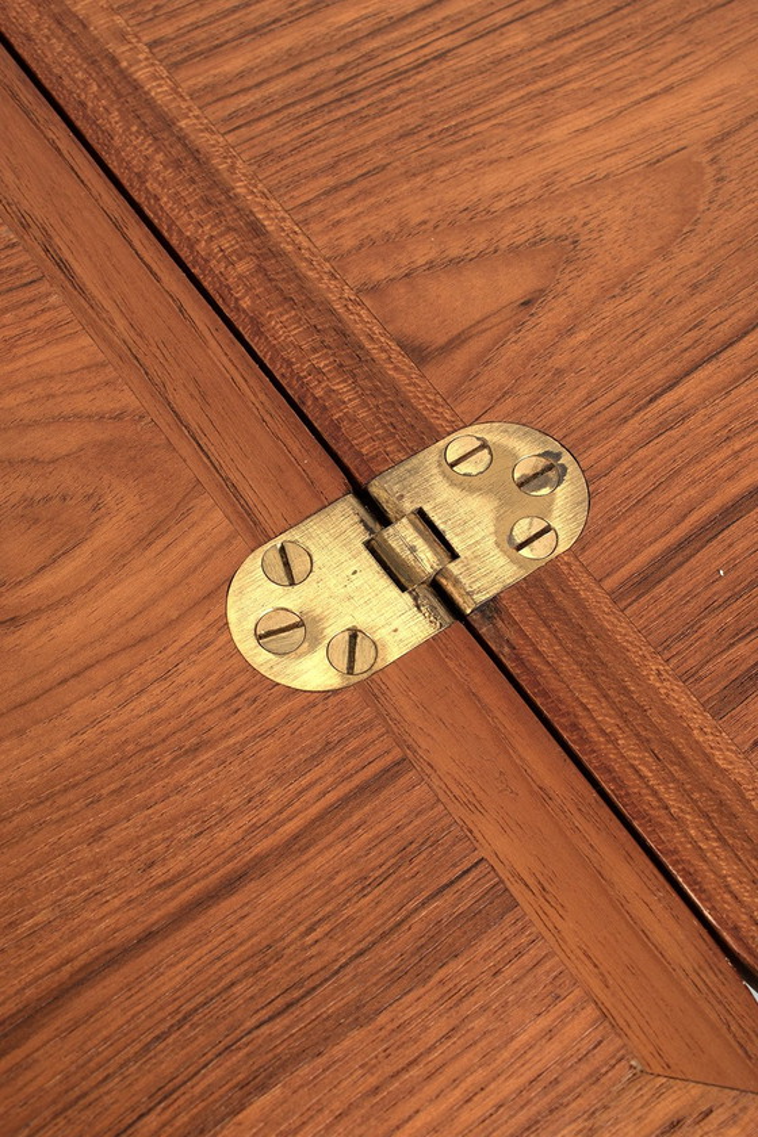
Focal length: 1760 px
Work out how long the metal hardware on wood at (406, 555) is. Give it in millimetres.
76 millimetres
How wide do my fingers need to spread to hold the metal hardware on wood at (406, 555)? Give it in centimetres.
3.2 centimetres
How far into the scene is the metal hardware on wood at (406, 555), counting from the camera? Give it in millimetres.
349 millimetres
